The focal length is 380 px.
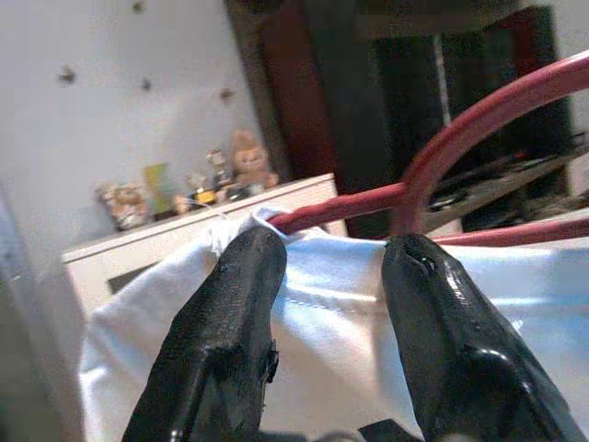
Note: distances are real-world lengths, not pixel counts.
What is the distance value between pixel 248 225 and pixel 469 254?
0.06 m

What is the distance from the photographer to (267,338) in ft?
0.25

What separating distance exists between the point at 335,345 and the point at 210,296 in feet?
0.16

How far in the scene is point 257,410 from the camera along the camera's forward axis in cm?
6.8

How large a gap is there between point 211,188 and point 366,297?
119.1 centimetres

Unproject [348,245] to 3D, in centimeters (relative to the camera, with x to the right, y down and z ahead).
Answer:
(1.4, 0.6, 10.7)

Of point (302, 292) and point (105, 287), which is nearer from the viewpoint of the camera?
point (302, 292)

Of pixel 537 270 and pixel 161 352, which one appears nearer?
pixel 161 352

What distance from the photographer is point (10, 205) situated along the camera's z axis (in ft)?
3.38

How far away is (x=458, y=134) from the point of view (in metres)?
0.09

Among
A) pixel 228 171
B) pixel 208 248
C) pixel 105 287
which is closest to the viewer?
pixel 208 248

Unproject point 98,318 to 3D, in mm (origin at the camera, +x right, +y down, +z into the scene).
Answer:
(-78, 37, 146)

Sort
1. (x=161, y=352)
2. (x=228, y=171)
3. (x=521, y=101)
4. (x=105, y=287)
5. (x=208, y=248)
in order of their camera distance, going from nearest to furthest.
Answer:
1. (x=161, y=352)
2. (x=521, y=101)
3. (x=208, y=248)
4. (x=105, y=287)
5. (x=228, y=171)

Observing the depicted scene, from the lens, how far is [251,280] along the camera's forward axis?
0.07m

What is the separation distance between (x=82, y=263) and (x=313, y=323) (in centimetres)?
85.5

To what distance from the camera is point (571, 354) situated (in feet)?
0.30

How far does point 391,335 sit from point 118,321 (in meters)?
0.10

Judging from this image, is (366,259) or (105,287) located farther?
(105,287)

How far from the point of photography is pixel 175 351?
0.06 meters

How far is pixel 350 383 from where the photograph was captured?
103 millimetres

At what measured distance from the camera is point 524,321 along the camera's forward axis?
3.75 inches

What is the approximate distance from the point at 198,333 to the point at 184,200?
1.13 meters

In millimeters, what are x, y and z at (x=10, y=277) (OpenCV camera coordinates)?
(-817, 153, 1054)
